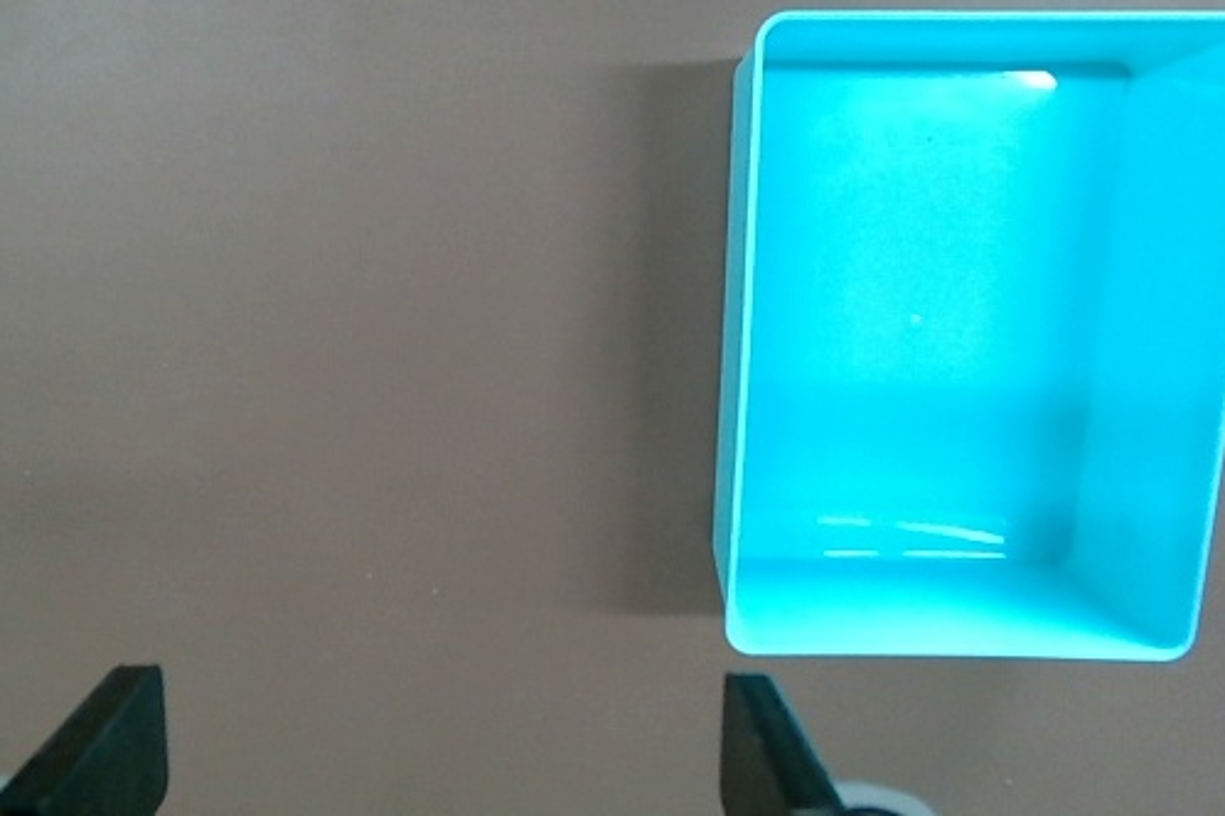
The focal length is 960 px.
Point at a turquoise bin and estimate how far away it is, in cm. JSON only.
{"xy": [992, 210], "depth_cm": 54.4}
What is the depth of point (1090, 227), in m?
0.544
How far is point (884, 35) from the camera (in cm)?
46.4
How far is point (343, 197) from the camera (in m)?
0.556
